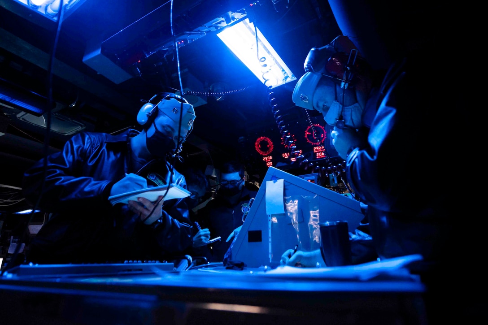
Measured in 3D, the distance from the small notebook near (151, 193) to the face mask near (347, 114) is 0.745 m.
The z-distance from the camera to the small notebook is 1.035 m.
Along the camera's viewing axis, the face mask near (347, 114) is 1.003 m out.
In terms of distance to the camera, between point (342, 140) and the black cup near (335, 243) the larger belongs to point (342, 140).
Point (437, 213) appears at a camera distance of 0.678 m.
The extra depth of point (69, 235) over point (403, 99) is 0.455 m.
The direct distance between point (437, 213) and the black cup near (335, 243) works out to 0.245 m.
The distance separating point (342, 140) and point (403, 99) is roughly 0.318 m.
